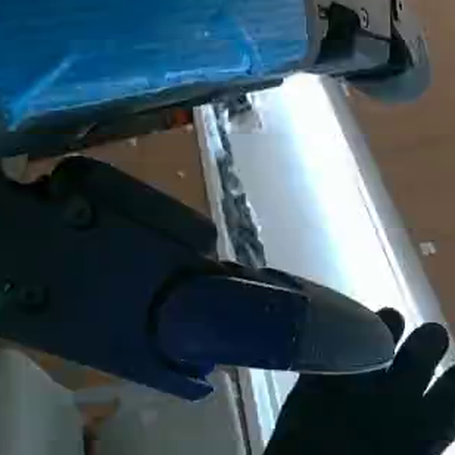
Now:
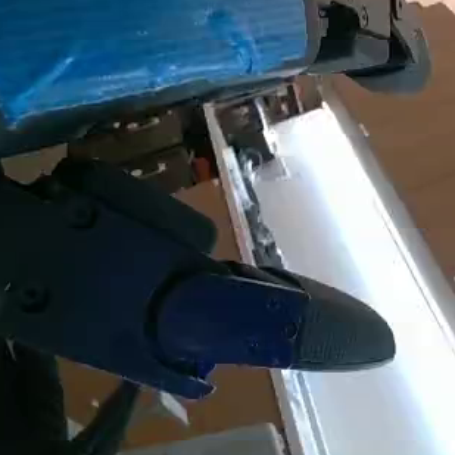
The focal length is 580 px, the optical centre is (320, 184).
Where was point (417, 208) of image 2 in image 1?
[391, 173]
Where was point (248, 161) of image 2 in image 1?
[224, 110]
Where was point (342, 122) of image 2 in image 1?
[324, 80]
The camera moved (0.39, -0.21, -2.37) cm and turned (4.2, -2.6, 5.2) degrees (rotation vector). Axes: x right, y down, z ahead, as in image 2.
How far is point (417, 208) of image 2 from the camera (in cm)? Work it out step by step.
Same point in image 1: (391, 173)
Lens distortion: small
With the camera's turn undone = (391, 173) rotated by (-4.2, 2.6, -5.2) degrees = (419, 208)
Disparity in x = 419 − 417 = 2 px, too small to triangulate
Estimated depth ≈ 287.2 cm
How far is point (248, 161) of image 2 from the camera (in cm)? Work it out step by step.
Same point in image 1: (224, 110)
Lens distortion: small
With the camera's turn undone = (224, 110) rotated by (-4.2, 2.6, -5.2) degrees = (247, 161)
Disparity in x = 247 − 248 = -1 px, too small to triangulate
Estimated depth ≈ 347.6 cm
